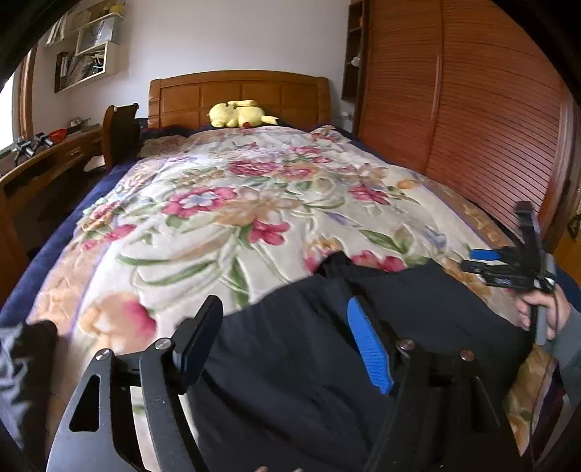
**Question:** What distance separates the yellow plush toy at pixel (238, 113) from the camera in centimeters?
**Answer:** Its depth is about 127.1 centimetres.

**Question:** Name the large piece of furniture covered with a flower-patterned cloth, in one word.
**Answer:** bed

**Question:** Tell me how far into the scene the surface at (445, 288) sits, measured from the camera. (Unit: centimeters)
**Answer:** The surface at (445, 288) sits about 32.0 centimetres away.

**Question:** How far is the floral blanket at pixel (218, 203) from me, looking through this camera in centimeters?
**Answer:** Looks like 55.0 centimetres.

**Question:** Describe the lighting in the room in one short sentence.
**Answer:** The room is evenly lit and the scene is clearly visible.

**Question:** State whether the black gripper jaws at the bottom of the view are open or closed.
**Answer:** open

